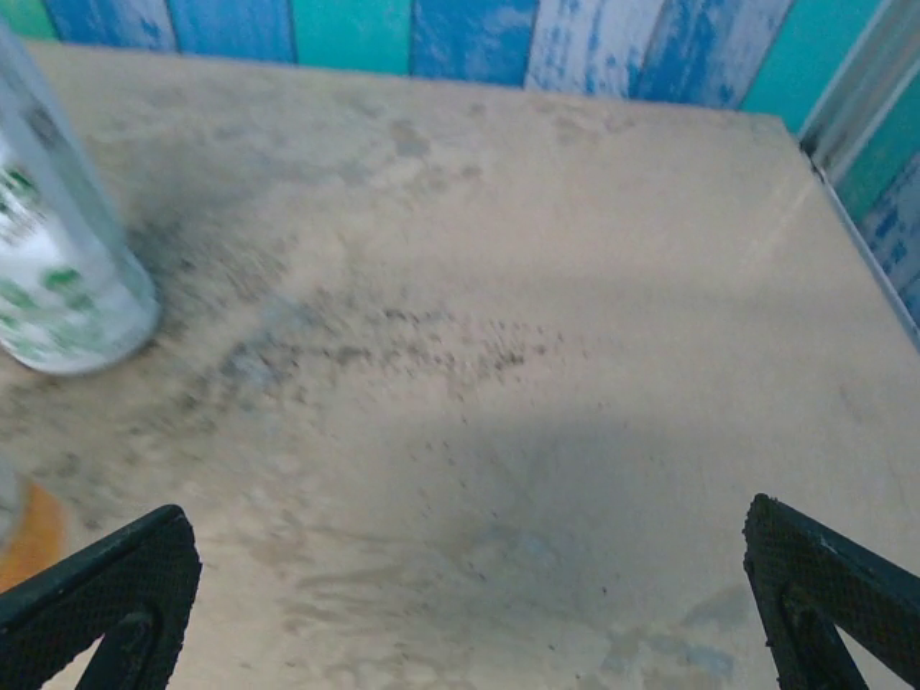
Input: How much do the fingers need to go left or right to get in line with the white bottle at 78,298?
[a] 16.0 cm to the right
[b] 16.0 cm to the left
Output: b
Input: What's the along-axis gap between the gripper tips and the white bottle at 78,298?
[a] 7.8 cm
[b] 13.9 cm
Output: b
